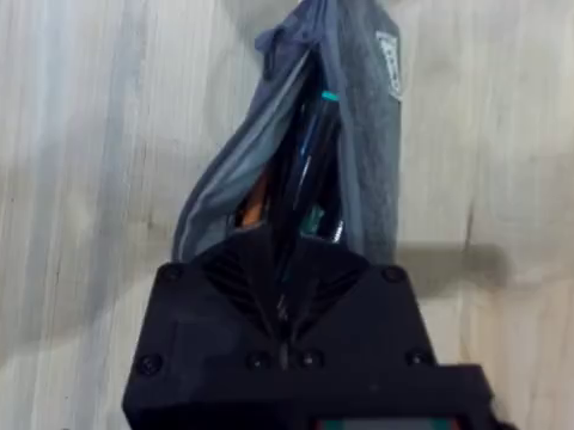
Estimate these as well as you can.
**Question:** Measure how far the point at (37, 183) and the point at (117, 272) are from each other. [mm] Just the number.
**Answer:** 87

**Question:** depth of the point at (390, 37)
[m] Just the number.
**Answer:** 0.249

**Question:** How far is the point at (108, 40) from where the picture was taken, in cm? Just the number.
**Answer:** 30.3

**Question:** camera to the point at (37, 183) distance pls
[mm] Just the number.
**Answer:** 307

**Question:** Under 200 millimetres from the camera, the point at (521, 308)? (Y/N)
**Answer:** N.

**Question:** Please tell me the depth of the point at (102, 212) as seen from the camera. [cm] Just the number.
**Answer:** 30.3

